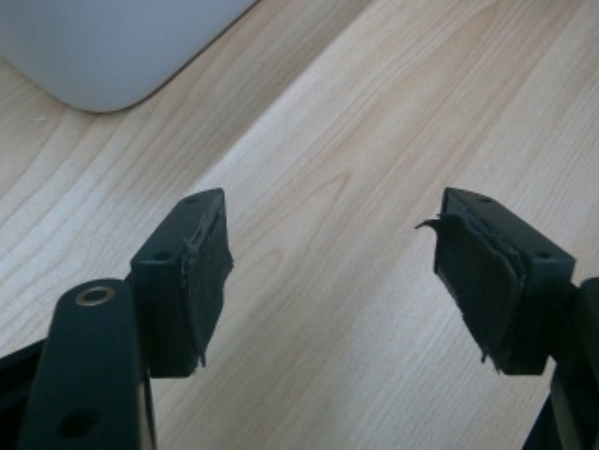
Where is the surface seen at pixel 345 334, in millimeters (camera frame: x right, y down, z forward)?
(19, 46, 169)

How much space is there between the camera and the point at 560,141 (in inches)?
8.16

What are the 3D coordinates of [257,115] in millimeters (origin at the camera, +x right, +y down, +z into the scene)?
(-20, -53, 196)

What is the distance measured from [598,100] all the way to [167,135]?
0.227 m

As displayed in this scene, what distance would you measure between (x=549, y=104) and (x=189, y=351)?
22.3 centimetres

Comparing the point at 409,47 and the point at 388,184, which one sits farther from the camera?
the point at 409,47

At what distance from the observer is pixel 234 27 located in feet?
0.690

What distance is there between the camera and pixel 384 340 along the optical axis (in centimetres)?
16.9

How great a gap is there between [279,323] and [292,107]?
0.337 feet

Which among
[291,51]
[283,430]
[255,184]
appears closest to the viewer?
[283,430]

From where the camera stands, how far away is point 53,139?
0.183m

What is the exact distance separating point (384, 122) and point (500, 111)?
64mm

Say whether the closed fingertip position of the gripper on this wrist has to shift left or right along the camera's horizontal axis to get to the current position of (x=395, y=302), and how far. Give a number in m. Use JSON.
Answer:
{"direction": "right", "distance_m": 0.035}

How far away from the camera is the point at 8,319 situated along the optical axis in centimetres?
15.9

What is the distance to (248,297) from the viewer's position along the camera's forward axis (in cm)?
17.0

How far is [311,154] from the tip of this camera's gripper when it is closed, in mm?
89

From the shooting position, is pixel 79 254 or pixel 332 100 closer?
pixel 79 254

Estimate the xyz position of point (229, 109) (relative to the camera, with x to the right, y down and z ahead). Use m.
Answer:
(-0.034, -0.055, 0.196)

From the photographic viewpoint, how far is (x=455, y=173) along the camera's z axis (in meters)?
0.196

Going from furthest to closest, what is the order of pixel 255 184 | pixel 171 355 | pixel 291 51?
pixel 291 51 → pixel 255 184 → pixel 171 355

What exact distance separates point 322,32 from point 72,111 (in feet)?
0.426

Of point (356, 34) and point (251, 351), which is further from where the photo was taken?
point (356, 34)

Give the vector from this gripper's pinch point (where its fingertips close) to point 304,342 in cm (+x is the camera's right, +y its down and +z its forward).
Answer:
(-0.4, 5.2, 5.9)

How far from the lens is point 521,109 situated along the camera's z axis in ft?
0.692

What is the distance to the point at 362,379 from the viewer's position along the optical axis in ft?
0.537

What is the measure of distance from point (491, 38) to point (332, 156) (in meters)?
0.120

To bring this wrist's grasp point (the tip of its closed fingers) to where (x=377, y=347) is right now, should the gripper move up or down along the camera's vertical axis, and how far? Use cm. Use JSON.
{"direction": "down", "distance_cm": 5.5}
